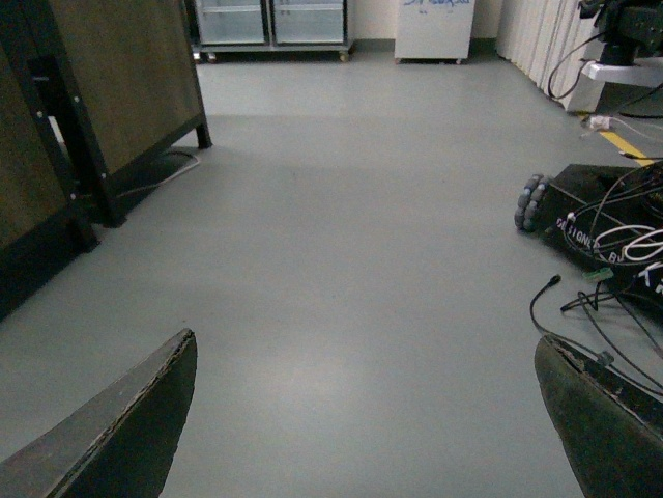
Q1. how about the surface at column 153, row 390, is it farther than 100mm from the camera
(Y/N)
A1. N

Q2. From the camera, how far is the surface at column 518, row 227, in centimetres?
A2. roughly 106.4cm

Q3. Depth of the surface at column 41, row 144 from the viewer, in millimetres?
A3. roughly 913mm

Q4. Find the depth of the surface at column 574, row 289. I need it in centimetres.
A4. roughly 88.2cm

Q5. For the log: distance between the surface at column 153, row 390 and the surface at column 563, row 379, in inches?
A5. roughly 3.3in

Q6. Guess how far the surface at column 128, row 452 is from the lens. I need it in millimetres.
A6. roughly 71mm

